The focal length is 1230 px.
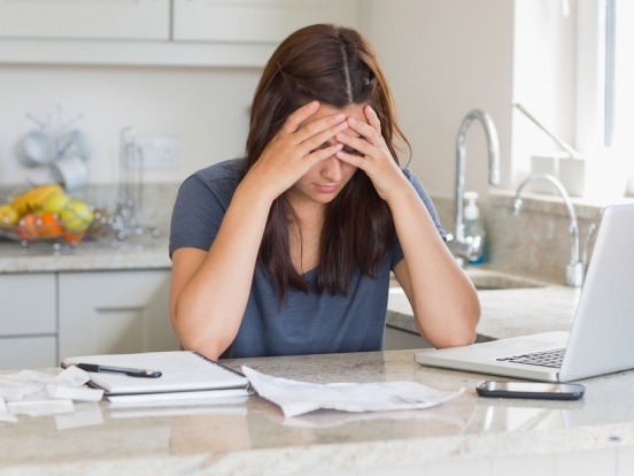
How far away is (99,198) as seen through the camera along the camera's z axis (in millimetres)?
3740

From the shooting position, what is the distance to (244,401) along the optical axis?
4.80 ft

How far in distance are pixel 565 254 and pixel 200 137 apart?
137 cm

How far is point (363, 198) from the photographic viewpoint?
6.72ft

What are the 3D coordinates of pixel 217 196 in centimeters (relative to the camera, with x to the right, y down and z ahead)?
(-16, -7, 203)

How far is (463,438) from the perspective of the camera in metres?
1.31

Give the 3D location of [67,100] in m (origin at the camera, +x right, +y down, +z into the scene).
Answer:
(-0.75, -0.41, 3.67)

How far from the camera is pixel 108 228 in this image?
3631 millimetres

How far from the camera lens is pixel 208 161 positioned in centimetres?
386

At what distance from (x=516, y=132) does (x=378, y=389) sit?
168 cm

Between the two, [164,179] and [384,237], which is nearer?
[384,237]

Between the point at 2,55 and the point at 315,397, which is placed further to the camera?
the point at 2,55

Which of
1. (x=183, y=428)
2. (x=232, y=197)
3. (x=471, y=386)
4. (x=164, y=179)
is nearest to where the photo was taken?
(x=183, y=428)

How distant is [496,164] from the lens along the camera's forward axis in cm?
285

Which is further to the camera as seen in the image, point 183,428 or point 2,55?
point 2,55

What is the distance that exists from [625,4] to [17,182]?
1.81m

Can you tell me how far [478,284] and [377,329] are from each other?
3.29 ft

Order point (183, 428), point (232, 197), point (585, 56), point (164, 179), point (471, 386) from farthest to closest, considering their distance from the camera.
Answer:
point (164, 179) → point (585, 56) → point (232, 197) → point (471, 386) → point (183, 428)

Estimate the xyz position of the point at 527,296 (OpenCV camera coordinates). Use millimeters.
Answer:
(458, 126, 2669)

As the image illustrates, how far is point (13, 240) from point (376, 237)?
1675 mm

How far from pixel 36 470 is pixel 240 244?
749 mm

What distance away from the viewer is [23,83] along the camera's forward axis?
3619mm

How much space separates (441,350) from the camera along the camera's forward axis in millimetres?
1814
